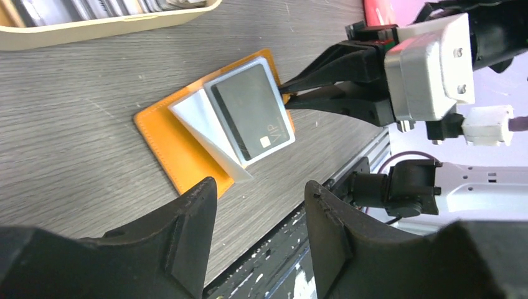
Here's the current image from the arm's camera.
What is the distance that the fingertips are from the card holder at (187, 163) (cm)?
Measured at the fingertips, my distance to the card holder at (187, 163) is 11.0cm.
What is the distance that the fingertips are from the oval tan tray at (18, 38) (cm)?
Measured at the fingertips, my distance to the oval tan tray is 13.7cm.
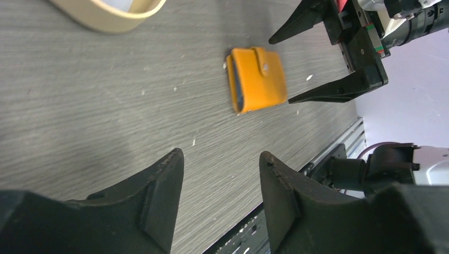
What is the distance that the fingertips are from the card holder at (258, 85) (cm)?
Measured at the fingertips, my distance to the card holder at (258, 85) is 16.5cm.
What is the distance that the fingertips are from the oval tan tray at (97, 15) (cm)?
Measured at the fingertips, my distance to the oval tan tray is 12.5cm.
